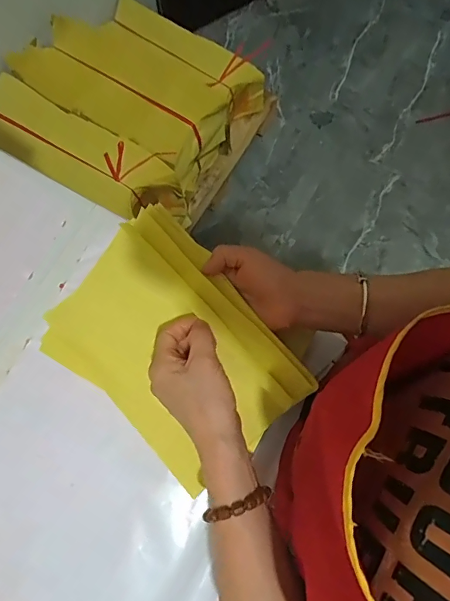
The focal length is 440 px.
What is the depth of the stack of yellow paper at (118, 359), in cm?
40.3
